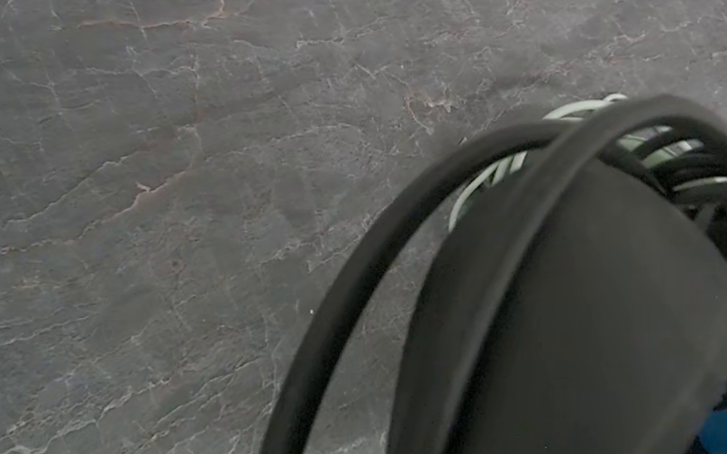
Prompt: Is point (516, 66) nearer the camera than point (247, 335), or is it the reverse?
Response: Point (247, 335)

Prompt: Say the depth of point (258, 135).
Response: Approximately 35 cm

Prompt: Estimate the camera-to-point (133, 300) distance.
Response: Approximately 30 cm

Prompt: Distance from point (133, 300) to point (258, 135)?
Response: Approximately 11 cm

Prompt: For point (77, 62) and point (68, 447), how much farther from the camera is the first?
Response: Approximately 4 cm

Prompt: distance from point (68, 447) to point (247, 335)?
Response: Approximately 9 cm

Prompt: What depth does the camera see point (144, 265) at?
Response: Approximately 31 cm

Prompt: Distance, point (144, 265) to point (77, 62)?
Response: Approximately 11 cm

